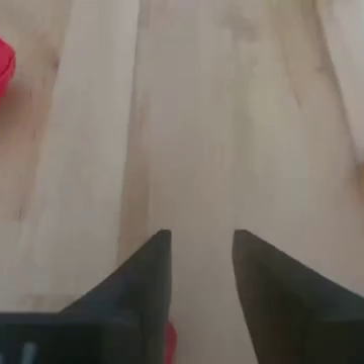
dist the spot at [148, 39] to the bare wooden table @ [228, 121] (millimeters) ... 82
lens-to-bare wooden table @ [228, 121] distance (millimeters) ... 200
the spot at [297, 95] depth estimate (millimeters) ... 216
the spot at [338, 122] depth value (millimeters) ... 210
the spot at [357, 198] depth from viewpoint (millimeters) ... 188
